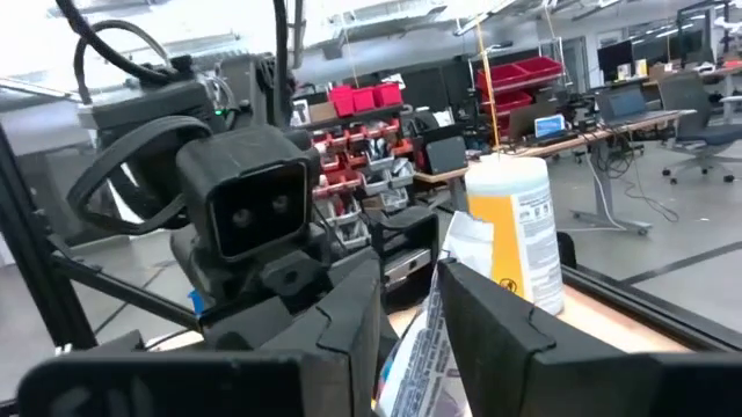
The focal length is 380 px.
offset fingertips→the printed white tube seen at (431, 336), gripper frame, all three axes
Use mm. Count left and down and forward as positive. -5, 11, -14
